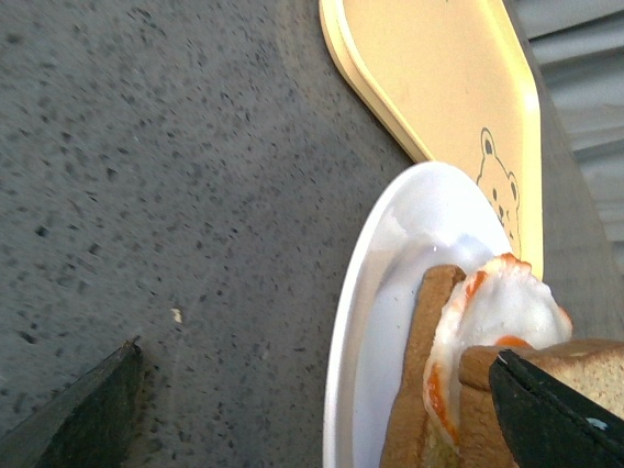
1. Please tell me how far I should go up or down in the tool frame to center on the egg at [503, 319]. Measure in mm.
The up/down move of the end effector in its own frame that lines it up with the egg at [503, 319] is 43 millimetres down.
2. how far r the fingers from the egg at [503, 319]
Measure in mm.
The gap between the jaw tips and the egg at [503, 319] is about 124 millimetres.
